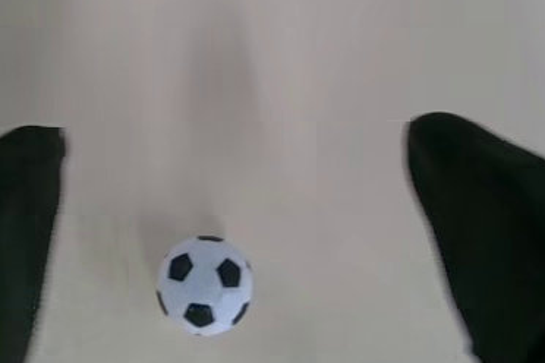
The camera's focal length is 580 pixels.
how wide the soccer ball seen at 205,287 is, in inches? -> 0.9in
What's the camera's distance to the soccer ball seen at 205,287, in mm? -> 136mm
